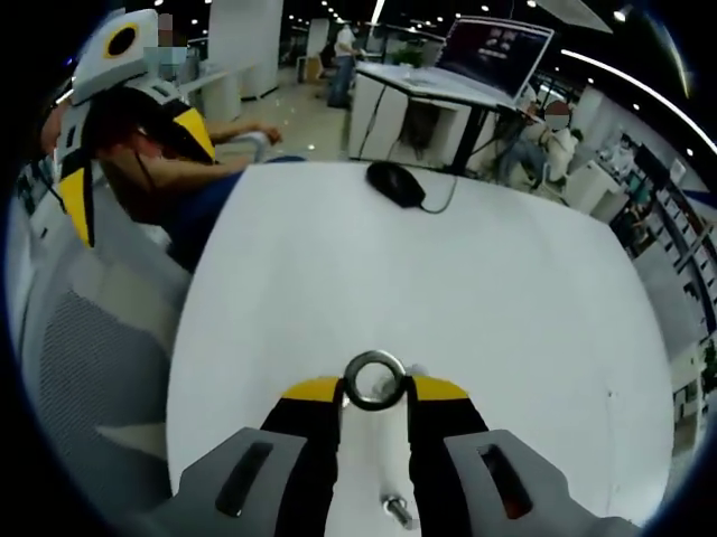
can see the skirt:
False
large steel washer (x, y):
(373,379)
